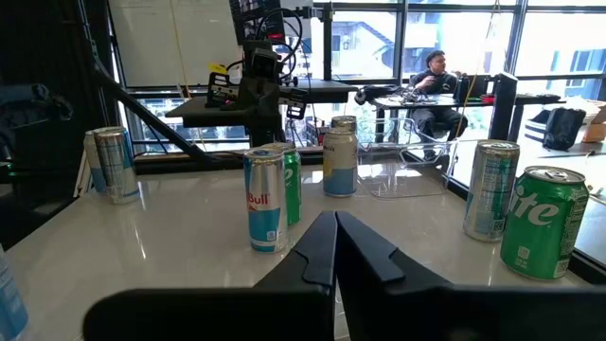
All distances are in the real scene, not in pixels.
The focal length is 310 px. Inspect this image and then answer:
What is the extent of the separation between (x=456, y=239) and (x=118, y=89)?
0.716m

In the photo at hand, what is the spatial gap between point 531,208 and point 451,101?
271.9 centimetres

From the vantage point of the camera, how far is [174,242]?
0.438 m

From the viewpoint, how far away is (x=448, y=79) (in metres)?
2.877

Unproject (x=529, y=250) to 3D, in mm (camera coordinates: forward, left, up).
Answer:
(338, -247, -88)

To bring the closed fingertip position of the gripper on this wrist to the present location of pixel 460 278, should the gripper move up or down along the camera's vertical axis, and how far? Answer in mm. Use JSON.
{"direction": "down", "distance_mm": 107}

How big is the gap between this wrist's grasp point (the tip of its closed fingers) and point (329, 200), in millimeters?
464

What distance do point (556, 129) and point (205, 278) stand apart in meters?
4.745

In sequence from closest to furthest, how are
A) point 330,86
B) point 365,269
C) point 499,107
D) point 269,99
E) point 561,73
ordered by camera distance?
point 365,269 → point 269,99 → point 330,86 → point 499,107 → point 561,73

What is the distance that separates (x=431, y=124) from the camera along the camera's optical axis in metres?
2.860

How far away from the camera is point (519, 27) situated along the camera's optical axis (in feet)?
12.602

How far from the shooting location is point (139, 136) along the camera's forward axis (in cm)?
336.3

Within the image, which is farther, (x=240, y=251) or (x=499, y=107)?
(x=499, y=107)

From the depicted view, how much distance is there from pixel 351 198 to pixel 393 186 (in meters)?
0.108

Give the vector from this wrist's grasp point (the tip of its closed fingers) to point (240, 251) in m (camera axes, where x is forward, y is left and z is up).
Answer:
(0.307, 0.103, -0.090)

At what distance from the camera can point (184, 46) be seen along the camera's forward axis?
2.808 meters

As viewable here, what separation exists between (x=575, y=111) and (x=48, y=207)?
487.4 centimetres

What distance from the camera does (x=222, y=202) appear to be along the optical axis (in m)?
0.567

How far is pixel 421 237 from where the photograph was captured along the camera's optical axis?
1.459ft

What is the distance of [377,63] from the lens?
11.764ft

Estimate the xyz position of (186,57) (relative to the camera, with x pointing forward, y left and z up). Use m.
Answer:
(2.845, 1.137, 1.065)

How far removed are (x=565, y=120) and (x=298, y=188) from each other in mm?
4579

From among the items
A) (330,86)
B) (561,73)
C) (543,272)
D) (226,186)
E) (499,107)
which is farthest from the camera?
(561,73)

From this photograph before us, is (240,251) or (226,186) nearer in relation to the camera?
(240,251)

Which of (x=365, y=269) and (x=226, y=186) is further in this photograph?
(x=226, y=186)

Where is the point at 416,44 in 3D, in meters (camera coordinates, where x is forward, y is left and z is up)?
(3.604, -1.280, 1.505)

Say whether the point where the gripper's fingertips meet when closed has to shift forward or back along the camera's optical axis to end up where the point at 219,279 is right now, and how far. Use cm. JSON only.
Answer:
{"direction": "forward", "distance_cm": 25.2}
